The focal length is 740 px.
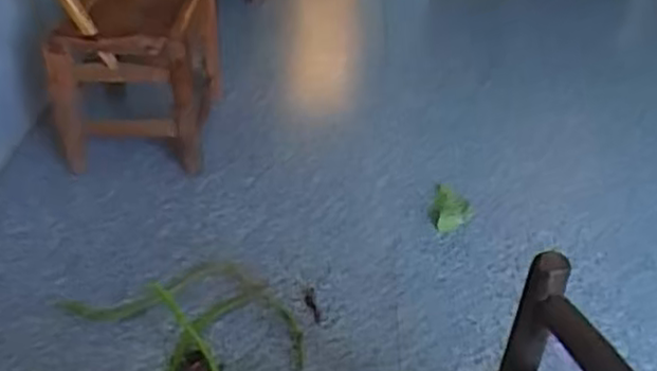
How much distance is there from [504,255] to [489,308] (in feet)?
0.49

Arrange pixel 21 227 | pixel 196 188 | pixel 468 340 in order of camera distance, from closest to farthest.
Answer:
pixel 468 340 < pixel 21 227 < pixel 196 188

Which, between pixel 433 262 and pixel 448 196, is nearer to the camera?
pixel 433 262

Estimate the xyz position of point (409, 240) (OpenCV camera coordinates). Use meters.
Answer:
(0.142, 0.095, 1.332)

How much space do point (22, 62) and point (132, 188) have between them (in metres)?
0.31

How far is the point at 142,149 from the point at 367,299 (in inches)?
22.20

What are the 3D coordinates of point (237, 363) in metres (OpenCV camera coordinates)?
(-0.133, 0.255, 1.088)

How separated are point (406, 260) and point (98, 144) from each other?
64.1 centimetres

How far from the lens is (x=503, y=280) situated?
49.77 inches

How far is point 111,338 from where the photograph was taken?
3.558 feet

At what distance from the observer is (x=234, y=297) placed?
3.883 ft

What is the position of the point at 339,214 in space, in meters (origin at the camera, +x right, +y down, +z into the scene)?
(0.018, 0.052, 1.374)

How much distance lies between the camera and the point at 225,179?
1.43 metres

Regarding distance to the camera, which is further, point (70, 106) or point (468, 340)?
point (70, 106)

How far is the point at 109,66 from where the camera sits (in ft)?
4.17

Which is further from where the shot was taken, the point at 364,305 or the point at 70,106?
the point at 70,106

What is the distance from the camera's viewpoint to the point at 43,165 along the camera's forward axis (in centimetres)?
138.6

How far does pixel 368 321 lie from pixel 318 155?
1.502 ft

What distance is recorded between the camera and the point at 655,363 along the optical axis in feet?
3.75

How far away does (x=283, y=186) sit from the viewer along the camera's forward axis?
142.7cm

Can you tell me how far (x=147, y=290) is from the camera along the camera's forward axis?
1.16 meters

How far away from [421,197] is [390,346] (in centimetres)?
36.0

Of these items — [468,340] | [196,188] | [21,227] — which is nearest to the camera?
[468,340]
